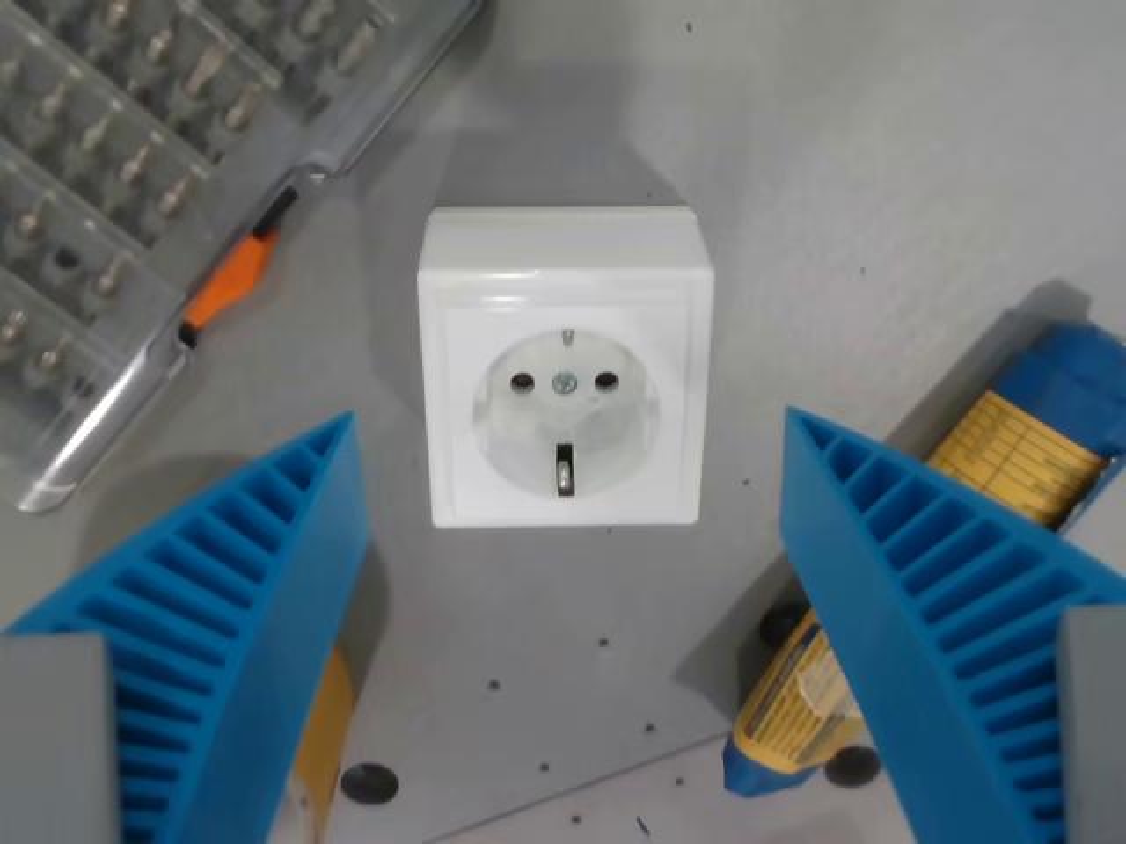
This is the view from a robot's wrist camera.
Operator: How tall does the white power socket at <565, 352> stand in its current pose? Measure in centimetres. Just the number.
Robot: 5.1
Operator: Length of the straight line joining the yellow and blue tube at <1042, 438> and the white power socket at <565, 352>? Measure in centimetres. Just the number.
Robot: 11.9
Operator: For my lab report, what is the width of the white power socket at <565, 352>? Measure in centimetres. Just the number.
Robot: 6.0
